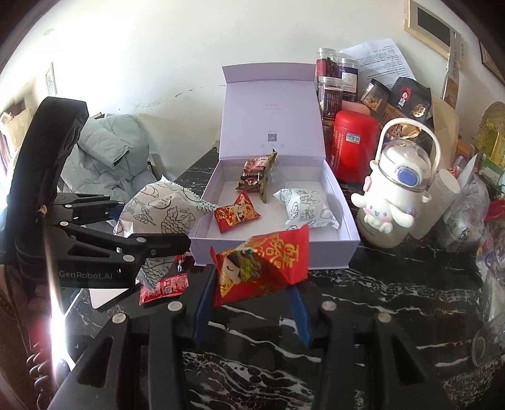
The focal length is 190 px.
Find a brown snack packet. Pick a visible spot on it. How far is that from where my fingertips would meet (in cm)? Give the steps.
Where the fingertips would meet: at (252, 271), depth ≈ 12.9 cm
Brown snack packet: at (256, 173), depth ≈ 34.8 cm
Forward = object depth - fingertip depth = 34.8 - 12.9 = 21.9 cm
Right of the fingertips ≈ 0.9 cm
Down from the fingertips ≈ -11.8 cm
Straight-line distance = √(forward² + right² + down²) = √(21.9² + 0.9² + (-11.8)²) = 24.9 cm
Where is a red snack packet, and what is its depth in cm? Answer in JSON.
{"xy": [262, 265], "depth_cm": 10.6}
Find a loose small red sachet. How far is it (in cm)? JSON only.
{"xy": [164, 287], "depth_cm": 23.7}
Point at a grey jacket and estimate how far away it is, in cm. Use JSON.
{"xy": [107, 155], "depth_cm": 58.9}
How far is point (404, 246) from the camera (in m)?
0.259
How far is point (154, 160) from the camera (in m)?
0.897
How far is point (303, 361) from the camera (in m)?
0.166
